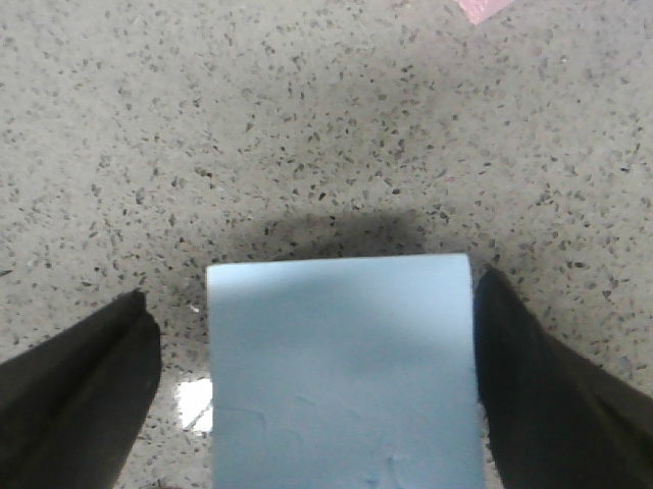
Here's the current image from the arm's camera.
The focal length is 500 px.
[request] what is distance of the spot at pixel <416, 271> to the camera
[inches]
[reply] 4.4
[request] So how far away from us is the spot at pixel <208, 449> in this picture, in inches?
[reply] 6.5
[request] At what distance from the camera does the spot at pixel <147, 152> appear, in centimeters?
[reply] 17.7
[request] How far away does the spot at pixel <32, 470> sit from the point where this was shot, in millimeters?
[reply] 64
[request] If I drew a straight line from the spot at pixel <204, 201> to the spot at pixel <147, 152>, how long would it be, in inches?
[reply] 1.1
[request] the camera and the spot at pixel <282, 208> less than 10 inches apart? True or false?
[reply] true
